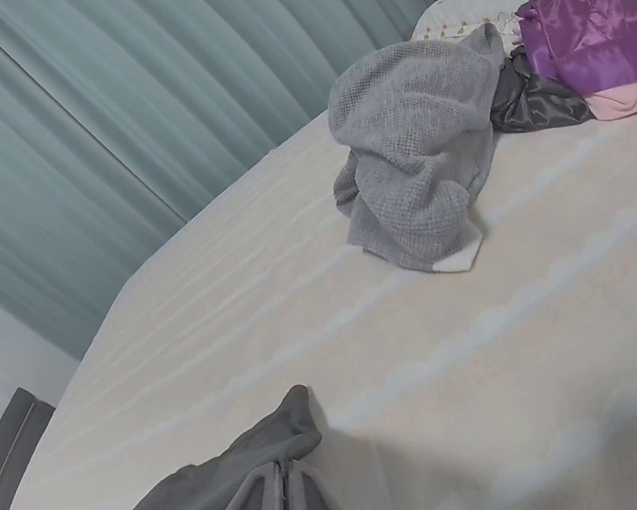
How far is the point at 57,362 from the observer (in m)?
1.69

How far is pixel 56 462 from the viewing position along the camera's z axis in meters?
0.37

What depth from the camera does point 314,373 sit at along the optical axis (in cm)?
20.4

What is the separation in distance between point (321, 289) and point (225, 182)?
3.824ft

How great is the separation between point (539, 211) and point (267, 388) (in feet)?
0.79

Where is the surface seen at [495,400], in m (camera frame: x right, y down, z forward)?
(0.088, 0.066, 0.125)

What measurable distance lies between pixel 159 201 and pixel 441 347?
4.709ft

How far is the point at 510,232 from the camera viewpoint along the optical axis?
0.20m

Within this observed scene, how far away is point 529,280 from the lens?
0.530ft

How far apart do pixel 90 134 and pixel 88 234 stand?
54.2 centimetres

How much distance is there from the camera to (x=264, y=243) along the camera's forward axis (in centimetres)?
44.4

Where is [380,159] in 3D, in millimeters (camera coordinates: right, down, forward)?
(48, -74, 232)

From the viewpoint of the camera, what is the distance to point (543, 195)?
200 millimetres

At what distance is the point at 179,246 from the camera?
879mm

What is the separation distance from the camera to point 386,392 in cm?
16.2

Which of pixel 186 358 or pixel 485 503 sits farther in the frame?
pixel 186 358

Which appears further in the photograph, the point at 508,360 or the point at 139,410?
the point at 139,410

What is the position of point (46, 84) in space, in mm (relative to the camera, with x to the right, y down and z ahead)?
(-1105, -800, 907)

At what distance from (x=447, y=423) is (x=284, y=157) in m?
0.78

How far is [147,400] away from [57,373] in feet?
7.62

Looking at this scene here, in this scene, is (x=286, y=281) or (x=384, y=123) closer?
(x=384, y=123)

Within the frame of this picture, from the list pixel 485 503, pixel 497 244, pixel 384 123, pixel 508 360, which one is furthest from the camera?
pixel 384 123

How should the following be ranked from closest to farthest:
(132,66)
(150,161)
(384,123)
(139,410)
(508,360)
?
(508,360)
(384,123)
(139,410)
(132,66)
(150,161)
